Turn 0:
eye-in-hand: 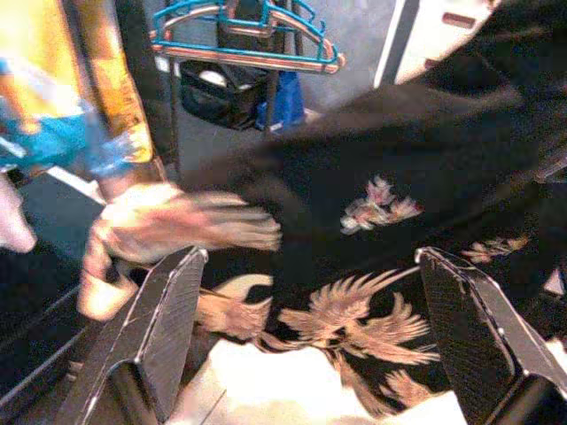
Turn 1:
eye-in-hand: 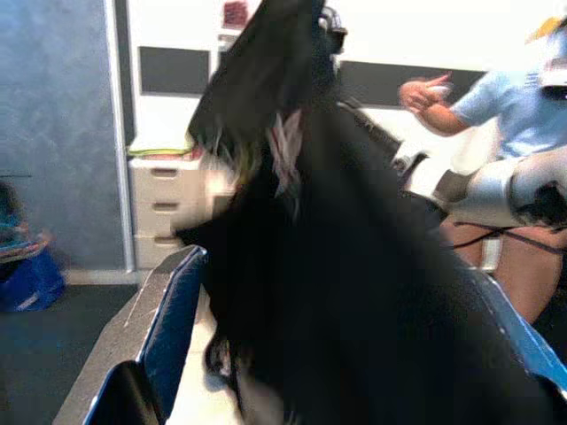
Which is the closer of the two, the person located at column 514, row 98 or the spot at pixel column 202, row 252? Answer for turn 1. The spot at pixel column 202, row 252.
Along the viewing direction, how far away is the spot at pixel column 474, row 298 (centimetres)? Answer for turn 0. Around 8.3 cm.
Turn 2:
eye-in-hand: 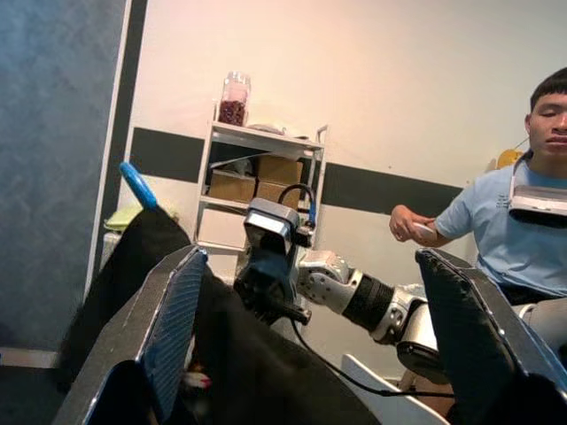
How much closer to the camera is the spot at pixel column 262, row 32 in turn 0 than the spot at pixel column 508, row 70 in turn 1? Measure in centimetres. 40.2 cm.
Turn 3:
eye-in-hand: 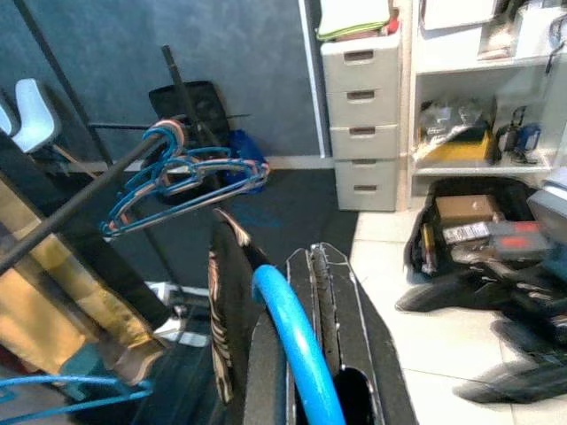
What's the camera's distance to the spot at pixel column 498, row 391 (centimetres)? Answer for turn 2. Around 7.0 cm.
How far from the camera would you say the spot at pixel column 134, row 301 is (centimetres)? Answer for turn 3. Around 59.8 cm.
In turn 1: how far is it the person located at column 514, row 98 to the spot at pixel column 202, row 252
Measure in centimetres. Around 114.8 cm.
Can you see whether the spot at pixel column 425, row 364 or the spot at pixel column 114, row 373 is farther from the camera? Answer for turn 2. The spot at pixel column 425, row 364.
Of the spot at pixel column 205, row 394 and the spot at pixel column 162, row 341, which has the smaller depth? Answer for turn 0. The spot at pixel column 162, row 341.
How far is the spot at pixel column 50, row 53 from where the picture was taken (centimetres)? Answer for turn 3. Around 71.4 cm.
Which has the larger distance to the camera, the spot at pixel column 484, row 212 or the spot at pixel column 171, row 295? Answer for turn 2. The spot at pixel column 484, row 212.
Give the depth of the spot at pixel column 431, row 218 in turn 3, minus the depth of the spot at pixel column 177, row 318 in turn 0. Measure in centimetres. 123.2 cm.
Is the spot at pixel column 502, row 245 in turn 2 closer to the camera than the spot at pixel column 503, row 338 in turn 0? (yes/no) No.
